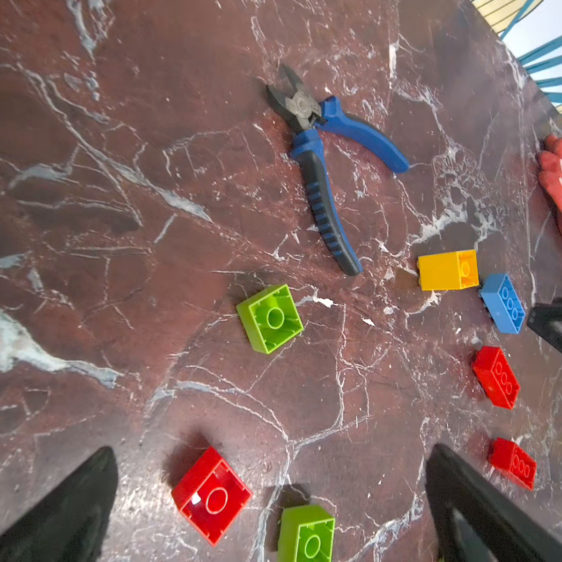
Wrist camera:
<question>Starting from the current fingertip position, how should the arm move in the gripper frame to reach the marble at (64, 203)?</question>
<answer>Left: 109 millimetres, then up: 47 millimetres, then forward: 103 millimetres</answer>
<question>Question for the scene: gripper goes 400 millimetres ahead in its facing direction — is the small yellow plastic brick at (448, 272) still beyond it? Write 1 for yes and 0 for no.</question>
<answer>0</answer>
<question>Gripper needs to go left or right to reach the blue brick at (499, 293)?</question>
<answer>Right</answer>
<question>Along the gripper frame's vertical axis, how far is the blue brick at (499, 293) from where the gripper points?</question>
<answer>Down: 86 millimetres</answer>
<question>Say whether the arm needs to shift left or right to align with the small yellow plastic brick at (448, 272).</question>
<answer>Right</answer>
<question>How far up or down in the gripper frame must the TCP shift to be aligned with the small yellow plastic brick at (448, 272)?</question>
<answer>Down: 38 millimetres</answer>
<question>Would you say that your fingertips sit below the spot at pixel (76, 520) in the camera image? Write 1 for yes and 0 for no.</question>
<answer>0</answer>
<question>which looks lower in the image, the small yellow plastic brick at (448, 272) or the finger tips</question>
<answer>The finger tips</answer>
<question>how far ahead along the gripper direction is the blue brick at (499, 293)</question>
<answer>Roughly 250 millimetres</answer>
